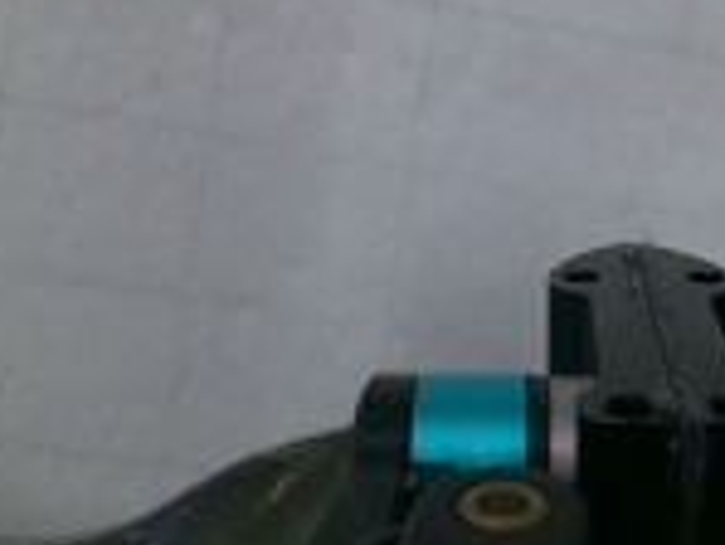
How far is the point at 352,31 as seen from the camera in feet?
0.422

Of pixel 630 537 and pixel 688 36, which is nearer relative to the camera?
pixel 630 537

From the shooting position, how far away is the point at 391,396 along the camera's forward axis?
78mm

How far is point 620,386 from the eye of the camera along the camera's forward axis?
74mm

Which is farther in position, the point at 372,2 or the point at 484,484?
the point at 372,2

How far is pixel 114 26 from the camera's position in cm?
13.0

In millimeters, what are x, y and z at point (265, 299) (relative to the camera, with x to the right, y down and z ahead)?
(-11, 3, 131)

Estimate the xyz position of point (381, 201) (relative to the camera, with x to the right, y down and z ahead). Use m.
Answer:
(0.003, -0.009, 0.130)

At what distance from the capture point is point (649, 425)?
0.070 metres

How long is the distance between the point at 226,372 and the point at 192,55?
38 mm

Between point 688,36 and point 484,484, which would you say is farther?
point 688,36

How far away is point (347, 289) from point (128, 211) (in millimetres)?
27

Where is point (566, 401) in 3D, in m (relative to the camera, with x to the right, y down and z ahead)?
(0.015, 0.009, 0.076)

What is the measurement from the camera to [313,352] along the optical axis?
13.1 cm

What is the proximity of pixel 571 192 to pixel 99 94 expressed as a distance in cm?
5.7

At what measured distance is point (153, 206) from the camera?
0.131 m

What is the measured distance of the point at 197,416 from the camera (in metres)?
0.132

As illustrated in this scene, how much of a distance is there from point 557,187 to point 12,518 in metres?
0.076

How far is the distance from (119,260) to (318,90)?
0.102 ft

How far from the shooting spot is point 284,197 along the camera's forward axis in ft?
0.427

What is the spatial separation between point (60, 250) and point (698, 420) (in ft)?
0.280
